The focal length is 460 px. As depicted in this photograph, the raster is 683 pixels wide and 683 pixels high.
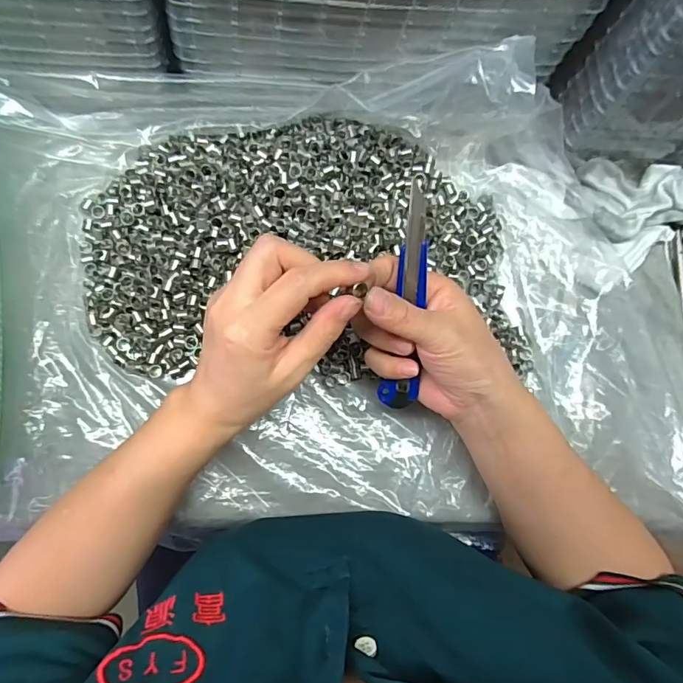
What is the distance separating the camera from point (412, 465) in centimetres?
35.8

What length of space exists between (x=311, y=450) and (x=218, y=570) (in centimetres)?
11.7

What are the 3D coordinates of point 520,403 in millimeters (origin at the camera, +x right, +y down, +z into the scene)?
(109, 40, 292)

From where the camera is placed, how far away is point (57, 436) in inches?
12.57

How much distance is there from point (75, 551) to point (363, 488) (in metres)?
0.202

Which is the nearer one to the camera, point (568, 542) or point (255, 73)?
point (568, 542)

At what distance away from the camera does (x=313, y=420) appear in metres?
0.358

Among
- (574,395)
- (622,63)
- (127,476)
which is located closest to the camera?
(127,476)

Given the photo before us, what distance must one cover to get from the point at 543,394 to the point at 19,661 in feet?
1.300

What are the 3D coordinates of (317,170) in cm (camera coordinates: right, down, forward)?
(-2.0, -12.9, 36.0)

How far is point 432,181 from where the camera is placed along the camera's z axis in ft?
1.330

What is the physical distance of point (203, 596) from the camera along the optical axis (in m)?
0.240

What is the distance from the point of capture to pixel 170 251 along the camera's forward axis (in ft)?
1.118

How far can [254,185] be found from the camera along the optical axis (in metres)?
0.351

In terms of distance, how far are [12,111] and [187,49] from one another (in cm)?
13.2

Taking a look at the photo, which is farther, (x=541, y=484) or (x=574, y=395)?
(x=574, y=395)

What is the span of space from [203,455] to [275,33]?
28.0 centimetres

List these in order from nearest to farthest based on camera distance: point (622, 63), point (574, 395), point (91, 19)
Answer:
point (91, 19)
point (622, 63)
point (574, 395)

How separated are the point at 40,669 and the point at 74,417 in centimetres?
16.0

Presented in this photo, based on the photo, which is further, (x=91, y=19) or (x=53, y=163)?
(x=53, y=163)

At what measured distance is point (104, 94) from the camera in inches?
13.53

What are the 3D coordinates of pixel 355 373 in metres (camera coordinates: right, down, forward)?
(0.009, 0.027, 0.366)

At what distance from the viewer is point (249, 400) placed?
25.7 centimetres
